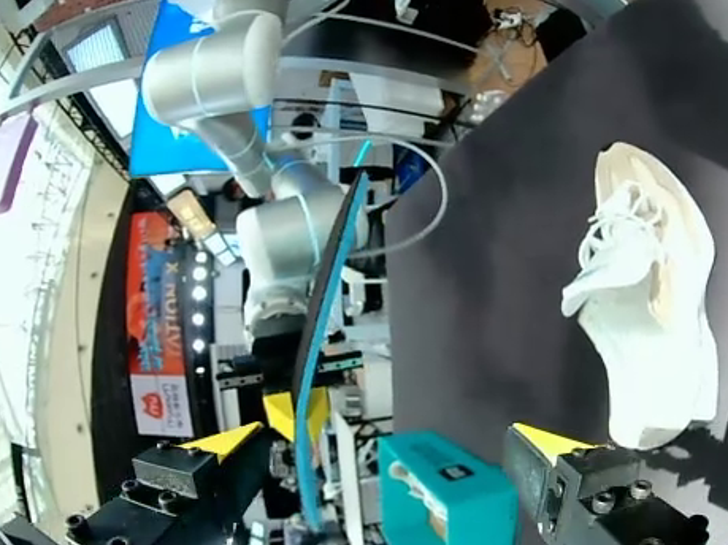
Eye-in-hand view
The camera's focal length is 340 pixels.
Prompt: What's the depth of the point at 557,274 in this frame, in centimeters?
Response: about 39.7 cm

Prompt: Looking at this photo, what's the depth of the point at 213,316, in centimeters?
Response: about 582.2 cm

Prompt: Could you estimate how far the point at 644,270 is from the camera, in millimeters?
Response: about 161 mm

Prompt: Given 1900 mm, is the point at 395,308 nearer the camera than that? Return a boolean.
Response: true

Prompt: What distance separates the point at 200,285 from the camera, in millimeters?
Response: about 5772 mm

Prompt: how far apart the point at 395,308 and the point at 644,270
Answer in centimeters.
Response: about 87.4 cm

